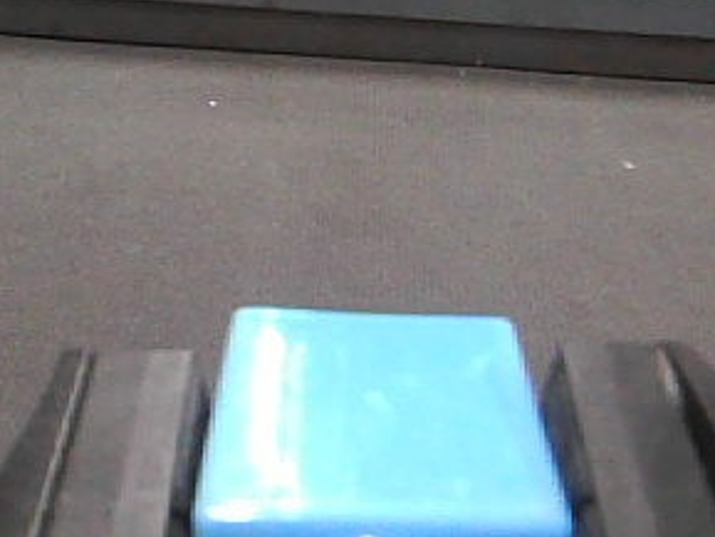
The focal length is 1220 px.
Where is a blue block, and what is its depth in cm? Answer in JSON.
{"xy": [369, 416], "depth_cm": 10.0}
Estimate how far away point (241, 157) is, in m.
0.827
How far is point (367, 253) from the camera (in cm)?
71.6
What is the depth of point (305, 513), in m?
0.089
